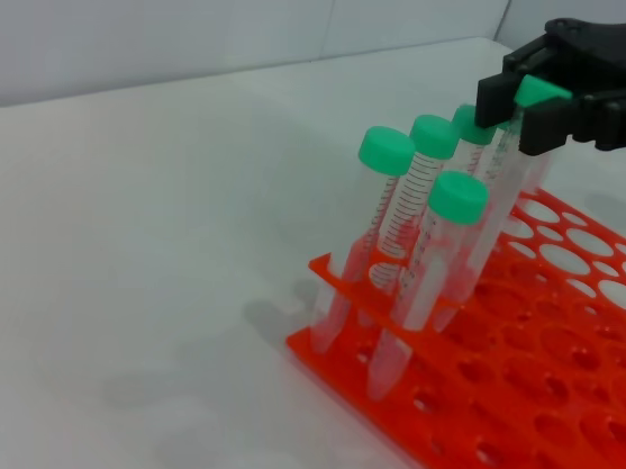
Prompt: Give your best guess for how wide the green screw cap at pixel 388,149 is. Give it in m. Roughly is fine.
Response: 0.02 metres

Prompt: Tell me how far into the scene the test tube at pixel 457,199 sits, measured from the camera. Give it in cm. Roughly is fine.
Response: 24 centimetres

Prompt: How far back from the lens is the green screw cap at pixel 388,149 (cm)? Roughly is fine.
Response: 25 centimetres

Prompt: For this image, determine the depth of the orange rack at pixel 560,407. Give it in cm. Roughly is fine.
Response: 27 centimetres

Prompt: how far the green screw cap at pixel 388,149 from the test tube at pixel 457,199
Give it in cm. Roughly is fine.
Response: 3 centimetres

